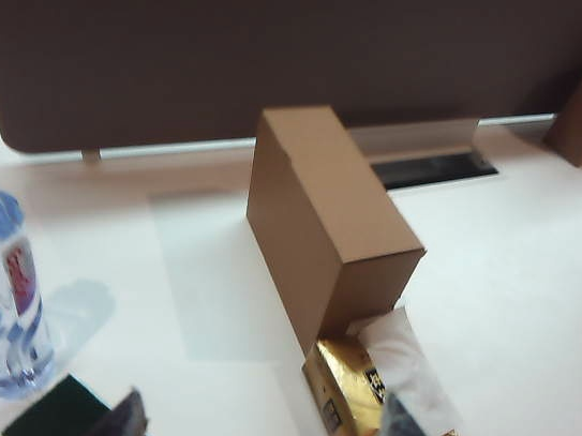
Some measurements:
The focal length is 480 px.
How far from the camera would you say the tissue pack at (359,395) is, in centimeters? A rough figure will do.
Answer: 46 centimeters.
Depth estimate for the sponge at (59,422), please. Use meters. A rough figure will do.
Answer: 0.43 meters.
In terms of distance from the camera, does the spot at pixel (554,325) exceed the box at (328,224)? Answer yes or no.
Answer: Yes.
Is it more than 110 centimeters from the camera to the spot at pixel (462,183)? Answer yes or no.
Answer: No.
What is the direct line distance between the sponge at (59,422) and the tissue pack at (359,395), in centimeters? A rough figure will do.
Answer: 27 centimeters.
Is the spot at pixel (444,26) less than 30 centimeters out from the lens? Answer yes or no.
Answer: No.
